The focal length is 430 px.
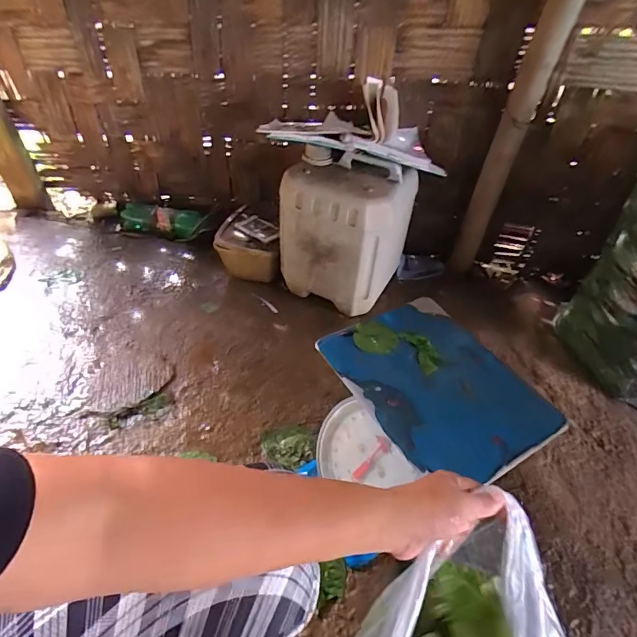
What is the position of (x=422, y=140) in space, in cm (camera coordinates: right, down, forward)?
(25.5, -43.8, 106.0)

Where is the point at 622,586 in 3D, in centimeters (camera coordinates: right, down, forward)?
(49.9, 43.9, 70.6)

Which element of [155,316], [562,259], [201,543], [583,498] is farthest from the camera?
[562,259]

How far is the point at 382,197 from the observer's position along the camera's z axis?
885 millimetres

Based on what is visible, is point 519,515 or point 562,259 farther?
point 562,259

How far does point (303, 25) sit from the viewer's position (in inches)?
37.32

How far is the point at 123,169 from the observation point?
4.249 feet

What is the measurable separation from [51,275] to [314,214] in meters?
0.746

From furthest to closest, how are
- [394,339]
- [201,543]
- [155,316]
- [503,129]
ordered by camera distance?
[155,316], [503,129], [394,339], [201,543]

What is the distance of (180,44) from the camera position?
3.230ft

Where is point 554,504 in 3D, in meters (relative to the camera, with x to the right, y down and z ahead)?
(0.433, 0.340, 0.789)

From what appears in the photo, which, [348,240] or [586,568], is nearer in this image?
[586,568]

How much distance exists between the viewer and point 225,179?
1.295 m

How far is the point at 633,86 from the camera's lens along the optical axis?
2.904 ft

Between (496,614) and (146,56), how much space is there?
49.72 inches

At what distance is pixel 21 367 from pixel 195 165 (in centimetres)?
69.9

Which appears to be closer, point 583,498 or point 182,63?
point 583,498

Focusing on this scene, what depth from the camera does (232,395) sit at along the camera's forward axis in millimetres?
913

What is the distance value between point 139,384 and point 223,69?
0.741m

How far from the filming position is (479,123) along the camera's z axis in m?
1.011

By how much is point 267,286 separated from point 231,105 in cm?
47.7

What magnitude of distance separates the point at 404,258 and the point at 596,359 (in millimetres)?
541

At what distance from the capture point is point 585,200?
3.563ft
